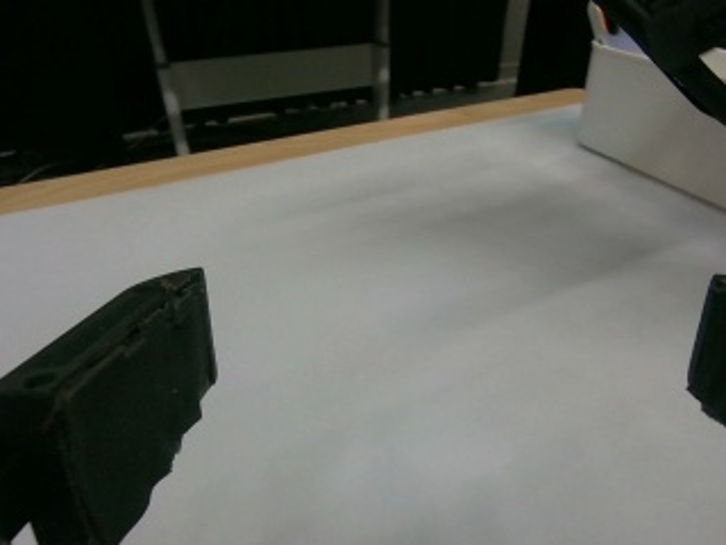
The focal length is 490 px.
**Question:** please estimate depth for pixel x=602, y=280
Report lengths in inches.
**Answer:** Estimated at 11.9 in.

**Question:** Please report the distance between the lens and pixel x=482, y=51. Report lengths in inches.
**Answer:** Its depth is about 99.4 in.

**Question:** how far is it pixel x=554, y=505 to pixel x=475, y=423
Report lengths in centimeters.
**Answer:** It comes to 4.7 cm.

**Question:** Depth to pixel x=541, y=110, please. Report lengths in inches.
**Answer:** Depth: 22.0 in.

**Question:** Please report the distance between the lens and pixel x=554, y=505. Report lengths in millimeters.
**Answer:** Approximately 188 mm.

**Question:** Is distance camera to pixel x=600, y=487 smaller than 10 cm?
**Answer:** No

